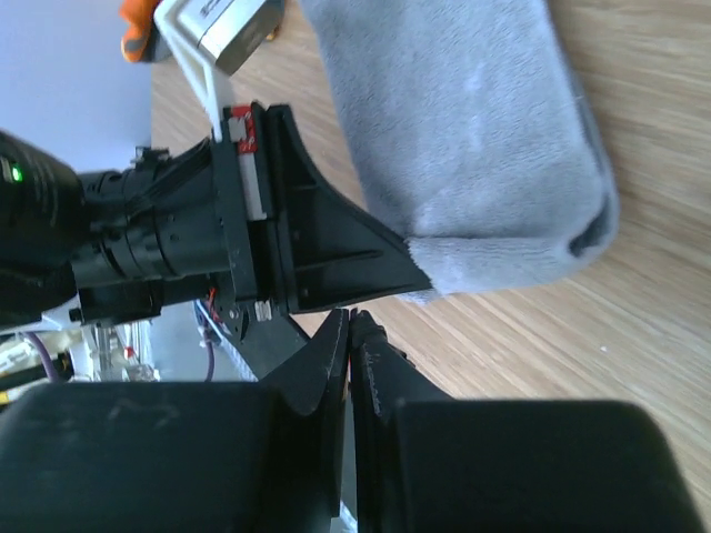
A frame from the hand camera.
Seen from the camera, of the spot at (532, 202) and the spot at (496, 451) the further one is the spot at (532, 202).
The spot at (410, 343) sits 0.28 m from the camera.
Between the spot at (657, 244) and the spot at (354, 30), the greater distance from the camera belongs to the spot at (354, 30).
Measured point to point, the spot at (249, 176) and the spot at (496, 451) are 0.17 m apart.
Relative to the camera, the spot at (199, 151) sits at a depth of 0.20 m.
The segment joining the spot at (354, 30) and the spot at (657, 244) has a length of 0.20 m.
